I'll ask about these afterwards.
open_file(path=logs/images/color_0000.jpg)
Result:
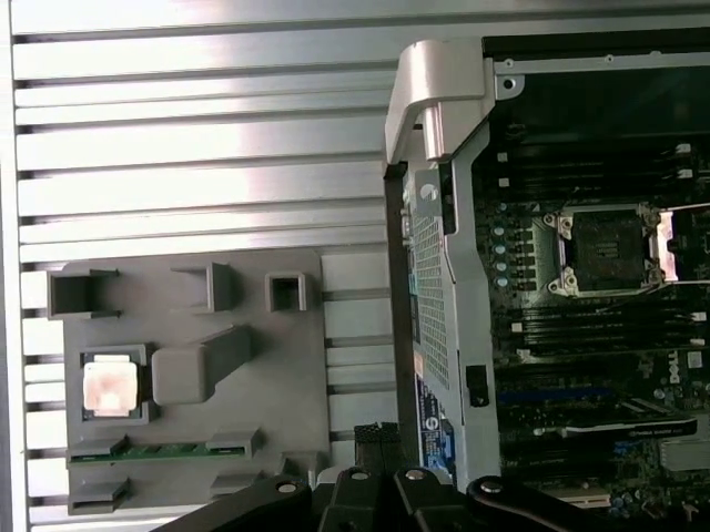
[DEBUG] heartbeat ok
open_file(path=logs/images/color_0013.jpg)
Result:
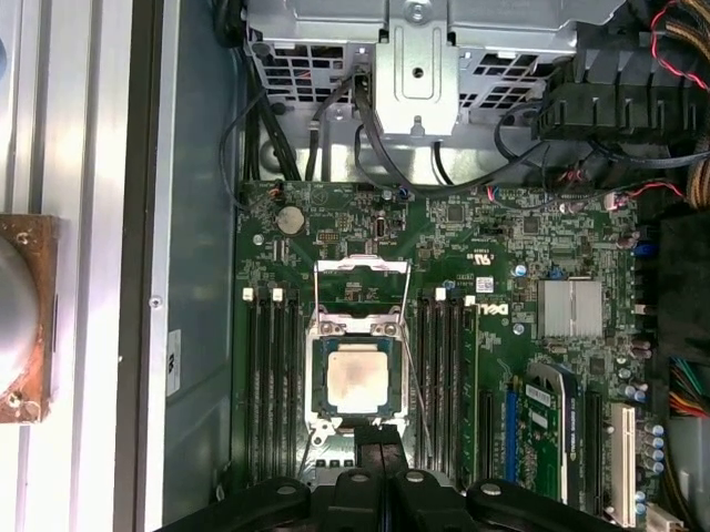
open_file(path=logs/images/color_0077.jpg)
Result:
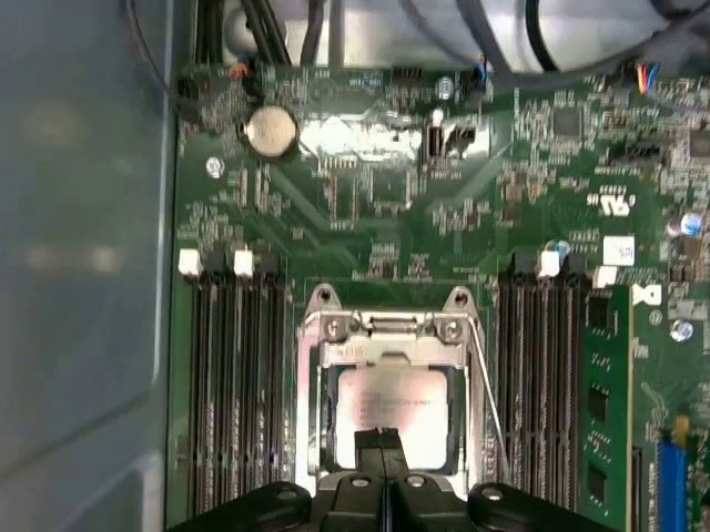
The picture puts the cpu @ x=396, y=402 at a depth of 172 millimeters.
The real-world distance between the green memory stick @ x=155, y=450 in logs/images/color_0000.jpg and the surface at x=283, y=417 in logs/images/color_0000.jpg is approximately 105 millimeters.
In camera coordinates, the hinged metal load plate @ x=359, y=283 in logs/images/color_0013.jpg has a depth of 326 millimeters.
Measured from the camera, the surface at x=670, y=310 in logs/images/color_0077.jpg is 181 millimeters away.
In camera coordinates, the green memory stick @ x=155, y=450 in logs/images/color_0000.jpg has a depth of 354 millimeters.
